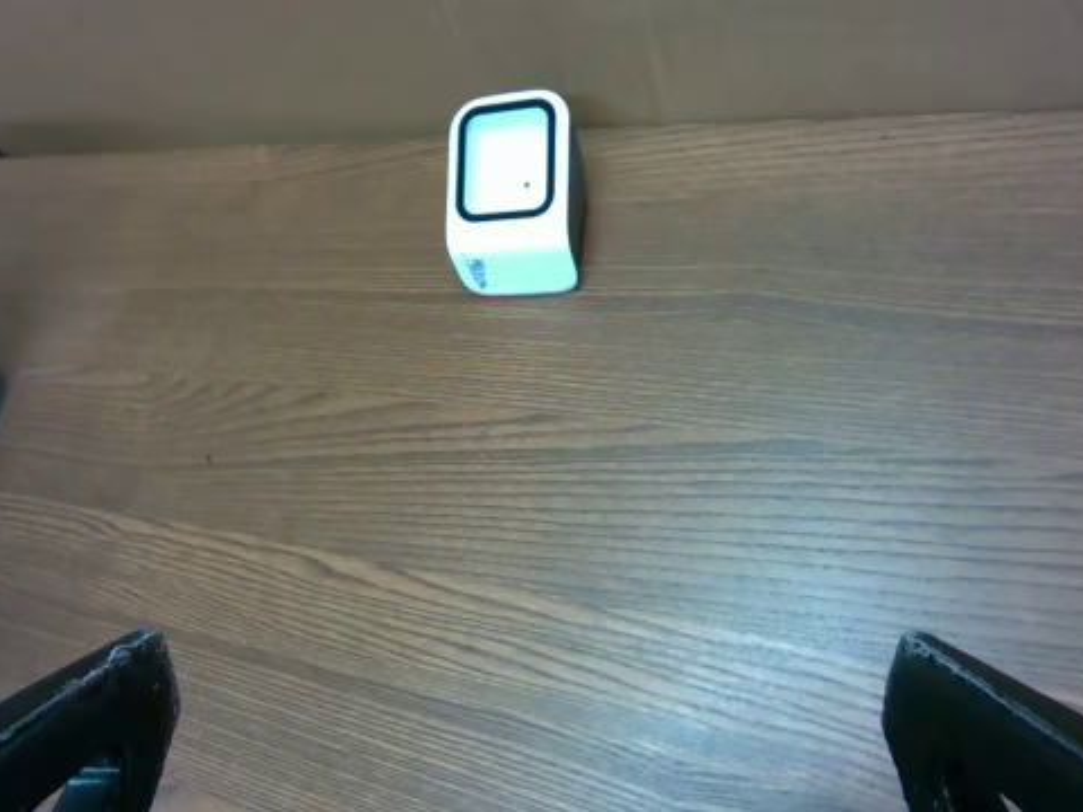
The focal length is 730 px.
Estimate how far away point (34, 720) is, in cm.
6.9
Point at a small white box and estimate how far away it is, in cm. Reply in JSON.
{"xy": [517, 179], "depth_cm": 50.4}
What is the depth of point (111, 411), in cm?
63.3
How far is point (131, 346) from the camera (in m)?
0.66
